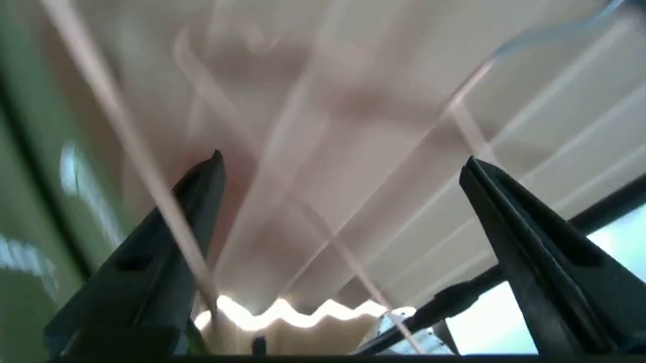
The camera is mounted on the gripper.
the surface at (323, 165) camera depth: 22.1in
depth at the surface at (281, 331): 40.0in
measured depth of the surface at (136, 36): 13.2in
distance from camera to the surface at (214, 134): 18.0in
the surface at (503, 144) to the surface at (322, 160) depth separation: 3.7in
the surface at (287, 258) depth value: 31.3in
